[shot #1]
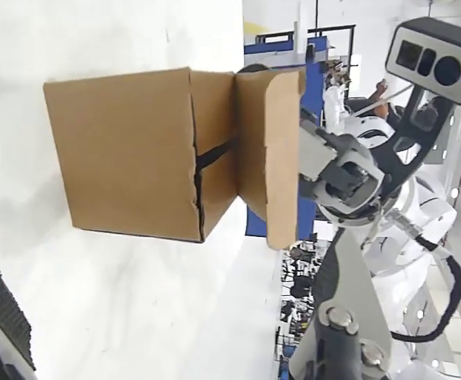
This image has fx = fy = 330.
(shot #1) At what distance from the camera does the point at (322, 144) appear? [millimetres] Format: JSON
{"result_mm": 214}
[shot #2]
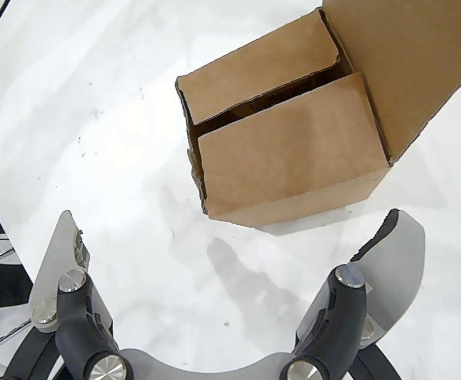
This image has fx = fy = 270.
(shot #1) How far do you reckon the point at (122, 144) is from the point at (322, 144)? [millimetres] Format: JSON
{"result_mm": 121}
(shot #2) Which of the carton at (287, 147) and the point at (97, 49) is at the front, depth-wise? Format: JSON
{"result": "carton at (287, 147)"}
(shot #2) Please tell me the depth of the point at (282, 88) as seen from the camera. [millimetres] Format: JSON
{"result_mm": 131}
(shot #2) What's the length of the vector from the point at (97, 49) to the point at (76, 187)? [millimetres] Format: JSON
{"result_mm": 166}
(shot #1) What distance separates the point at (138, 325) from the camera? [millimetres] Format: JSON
{"result_mm": 264}
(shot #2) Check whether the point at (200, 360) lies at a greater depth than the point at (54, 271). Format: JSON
{"result": true}
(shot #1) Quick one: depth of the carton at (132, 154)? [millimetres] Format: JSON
{"result_mm": 159}
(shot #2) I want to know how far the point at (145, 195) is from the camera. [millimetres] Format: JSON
{"result_mm": 247}
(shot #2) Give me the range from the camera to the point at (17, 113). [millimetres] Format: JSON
{"result_mm": 348}
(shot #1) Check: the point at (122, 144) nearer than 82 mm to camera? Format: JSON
{"result": false}
